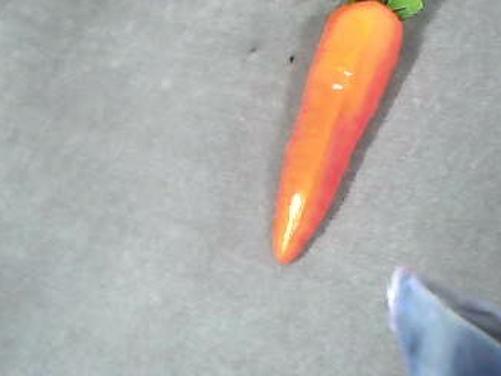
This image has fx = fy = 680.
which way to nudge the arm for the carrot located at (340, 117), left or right right
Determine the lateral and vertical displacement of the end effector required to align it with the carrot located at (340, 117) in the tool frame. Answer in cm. 8.9 cm right, 3.4 cm down
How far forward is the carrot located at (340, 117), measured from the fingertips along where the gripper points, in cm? 20.9 cm
